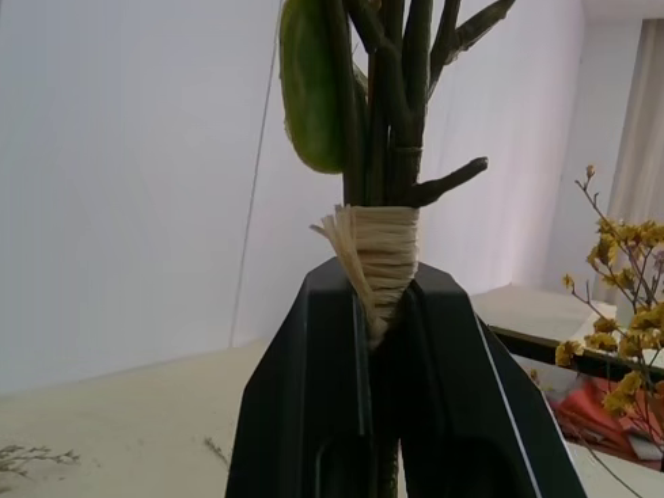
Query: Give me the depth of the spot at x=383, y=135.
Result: 8.4 cm
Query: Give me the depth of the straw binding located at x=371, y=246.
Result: 8.0 cm
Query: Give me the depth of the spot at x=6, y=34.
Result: 45.1 cm
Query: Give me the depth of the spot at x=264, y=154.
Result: 75.1 cm
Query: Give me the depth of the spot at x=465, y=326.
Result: 7.0 cm
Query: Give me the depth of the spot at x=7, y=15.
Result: 44.7 cm
